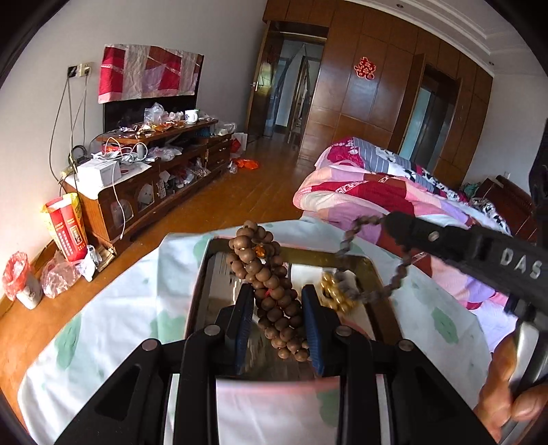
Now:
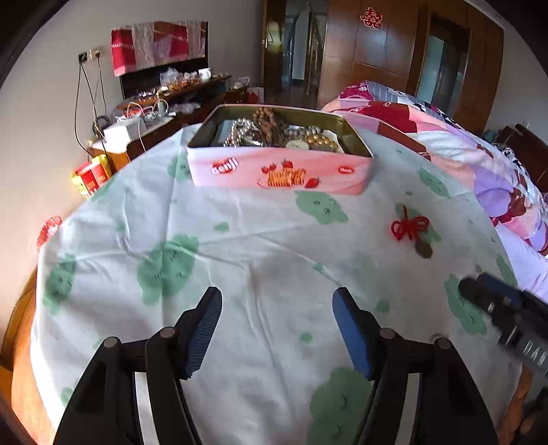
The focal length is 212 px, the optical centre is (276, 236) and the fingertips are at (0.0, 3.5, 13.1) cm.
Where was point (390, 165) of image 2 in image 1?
[407, 310]
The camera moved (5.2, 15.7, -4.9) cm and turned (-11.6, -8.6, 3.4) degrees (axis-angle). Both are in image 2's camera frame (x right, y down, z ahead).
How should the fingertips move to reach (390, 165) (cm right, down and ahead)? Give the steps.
Same point in image 1: (407, 310)
Lens distortion: too large to triangulate
Depth by eye ≈ 27.1 cm
Right of the camera ≈ 17.1 cm
Down from the camera ≈ -10.6 cm
From the fingertips = (right, down, depth) - fingertips = (17.1, -10.6, 27.1) - (0.0, 3.5, 13.1) = (17.1, -14.1, 14.0) cm
Is that point where the fingertips would close? no
